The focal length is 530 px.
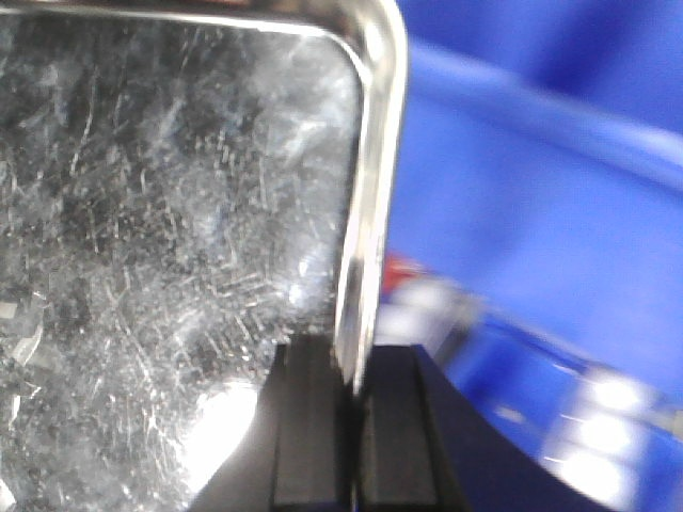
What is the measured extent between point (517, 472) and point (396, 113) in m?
0.095

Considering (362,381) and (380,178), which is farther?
(380,178)

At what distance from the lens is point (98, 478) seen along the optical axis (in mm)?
159

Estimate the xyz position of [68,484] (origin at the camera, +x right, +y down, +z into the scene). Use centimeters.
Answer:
(-8.3, 7.5, 16.2)

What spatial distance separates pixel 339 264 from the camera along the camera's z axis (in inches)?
5.65

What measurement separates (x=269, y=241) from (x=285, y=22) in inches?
2.45

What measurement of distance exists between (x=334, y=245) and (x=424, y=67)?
132mm

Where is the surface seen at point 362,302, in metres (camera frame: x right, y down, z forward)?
(0.005, 0.015, 0.126)

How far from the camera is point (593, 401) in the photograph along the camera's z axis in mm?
377

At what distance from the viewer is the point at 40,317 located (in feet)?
0.547

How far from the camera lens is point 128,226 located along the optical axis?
0.156 metres

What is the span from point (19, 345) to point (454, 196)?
0.240 m

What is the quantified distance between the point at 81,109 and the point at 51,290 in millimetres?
56

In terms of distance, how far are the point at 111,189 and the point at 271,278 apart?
0.185 ft

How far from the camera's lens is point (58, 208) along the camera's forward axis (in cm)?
16.5

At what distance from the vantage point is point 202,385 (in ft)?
0.492

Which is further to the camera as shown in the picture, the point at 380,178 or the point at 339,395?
the point at 380,178

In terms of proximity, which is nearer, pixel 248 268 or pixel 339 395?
pixel 339 395

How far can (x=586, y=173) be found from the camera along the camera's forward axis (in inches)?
10.15

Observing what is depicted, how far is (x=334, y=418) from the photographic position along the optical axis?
9.4cm

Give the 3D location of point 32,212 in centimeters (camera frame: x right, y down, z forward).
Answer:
(-9.6, -0.9, 16.7)
